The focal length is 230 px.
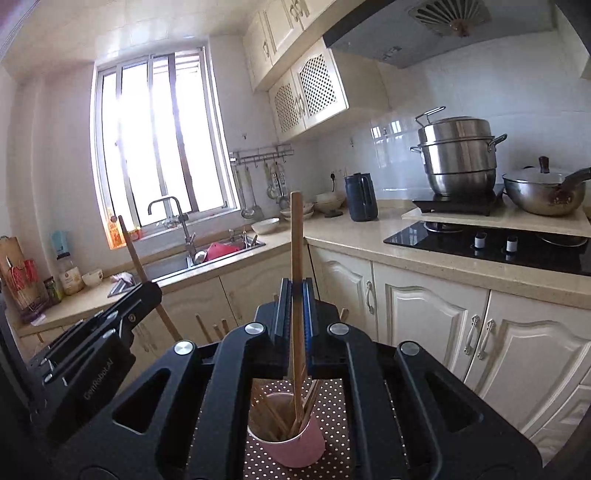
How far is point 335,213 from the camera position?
4.590ft

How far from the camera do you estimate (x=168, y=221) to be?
1.31 meters

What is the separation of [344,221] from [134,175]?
54.75 inches

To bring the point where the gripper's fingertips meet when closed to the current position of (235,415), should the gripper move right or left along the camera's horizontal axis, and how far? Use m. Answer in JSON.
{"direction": "left", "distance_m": 0.016}

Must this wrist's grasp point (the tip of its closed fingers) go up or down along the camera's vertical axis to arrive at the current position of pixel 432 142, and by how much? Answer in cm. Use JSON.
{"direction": "up", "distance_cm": 30.4}

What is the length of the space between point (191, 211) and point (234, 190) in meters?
0.33

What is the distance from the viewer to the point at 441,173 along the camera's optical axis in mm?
599

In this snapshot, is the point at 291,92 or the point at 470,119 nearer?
the point at 470,119

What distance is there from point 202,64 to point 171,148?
2.425 feet

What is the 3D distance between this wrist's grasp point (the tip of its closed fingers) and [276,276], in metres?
0.91

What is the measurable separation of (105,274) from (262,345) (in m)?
1.56

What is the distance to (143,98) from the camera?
46.34 inches

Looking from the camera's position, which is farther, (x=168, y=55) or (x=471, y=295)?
(x=168, y=55)

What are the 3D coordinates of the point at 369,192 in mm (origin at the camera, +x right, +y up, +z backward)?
(350, 166, -1059)

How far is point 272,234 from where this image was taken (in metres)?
1.26

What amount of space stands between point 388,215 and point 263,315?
3.673ft

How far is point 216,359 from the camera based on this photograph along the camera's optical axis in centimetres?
6.1

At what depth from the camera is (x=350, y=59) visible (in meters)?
0.90

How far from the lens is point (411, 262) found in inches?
22.47

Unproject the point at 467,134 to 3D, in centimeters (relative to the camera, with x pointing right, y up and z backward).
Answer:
(50.4, 27.4, -49.5)

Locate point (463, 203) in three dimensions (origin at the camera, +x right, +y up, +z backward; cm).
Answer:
(49.0, 6.9, -53.9)

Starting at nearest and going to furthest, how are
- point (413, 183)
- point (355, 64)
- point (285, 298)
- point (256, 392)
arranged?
point (285, 298)
point (256, 392)
point (355, 64)
point (413, 183)

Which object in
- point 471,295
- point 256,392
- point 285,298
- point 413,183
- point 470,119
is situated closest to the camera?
point 285,298

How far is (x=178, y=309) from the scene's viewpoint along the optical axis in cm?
81.1

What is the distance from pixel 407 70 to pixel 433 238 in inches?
34.32

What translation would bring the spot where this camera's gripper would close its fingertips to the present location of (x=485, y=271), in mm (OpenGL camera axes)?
(434, -65, -256)
